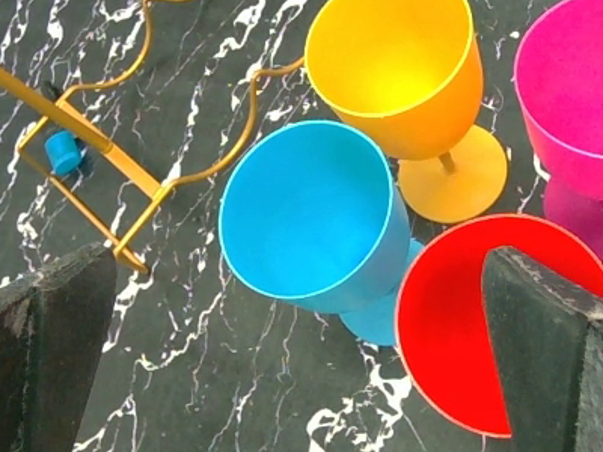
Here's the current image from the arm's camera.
- pixel <55, 377> depth estimate: 4.7 inches
- pixel <55, 190> depth estimate: 22.8 inches
- pixel <462, 42> depth estimate: 12.9 inches
- pixel <398, 199> depth estimate: 11.3 inches
- pixel <186, 198> depth estimate: 20.7 inches
- pixel <254, 61> depth estimate: 21.4 inches
- pixel <263, 443> depth: 17.2 inches
